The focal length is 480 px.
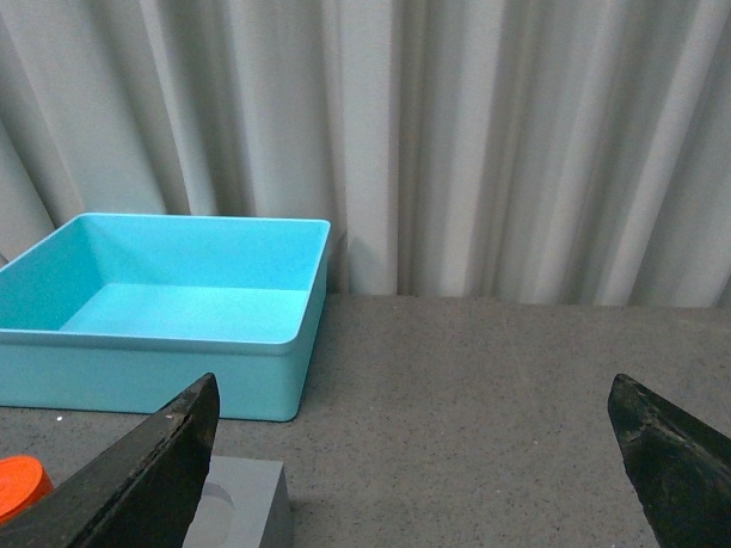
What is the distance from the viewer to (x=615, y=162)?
0.56 metres

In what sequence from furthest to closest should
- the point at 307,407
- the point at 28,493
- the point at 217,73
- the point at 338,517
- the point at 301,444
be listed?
the point at 217,73 > the point at 307,407 > the point at 301,444 > the point at 338,517 > the point at 28,493

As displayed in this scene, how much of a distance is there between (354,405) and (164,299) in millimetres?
303

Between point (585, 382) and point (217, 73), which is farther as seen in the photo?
point (217, 73)

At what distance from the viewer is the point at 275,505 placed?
288 millimetres

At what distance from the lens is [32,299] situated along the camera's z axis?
1.664ft

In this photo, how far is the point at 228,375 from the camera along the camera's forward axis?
39.7cm

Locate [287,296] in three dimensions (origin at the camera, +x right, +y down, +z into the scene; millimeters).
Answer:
(-100, 29, 609)

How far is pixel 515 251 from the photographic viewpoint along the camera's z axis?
635mm

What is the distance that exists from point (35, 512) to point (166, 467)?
0.061 feet

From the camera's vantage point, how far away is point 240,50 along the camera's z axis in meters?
0.50

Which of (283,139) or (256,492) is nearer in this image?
(256,492)

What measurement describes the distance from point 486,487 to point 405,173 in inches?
13.88

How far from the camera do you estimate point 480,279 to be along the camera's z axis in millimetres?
636

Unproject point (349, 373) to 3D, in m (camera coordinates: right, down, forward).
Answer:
(-0.016, 0.102, 0.488)

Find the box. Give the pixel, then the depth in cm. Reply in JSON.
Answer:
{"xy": [161, 309], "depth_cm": 58.0}

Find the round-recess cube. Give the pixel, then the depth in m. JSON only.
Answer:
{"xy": [237, 513], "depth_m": 0.272}

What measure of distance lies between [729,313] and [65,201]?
0.85m

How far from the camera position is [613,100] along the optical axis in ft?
1.68

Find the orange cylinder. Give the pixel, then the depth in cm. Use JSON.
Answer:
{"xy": [11, 488], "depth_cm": 28.3}
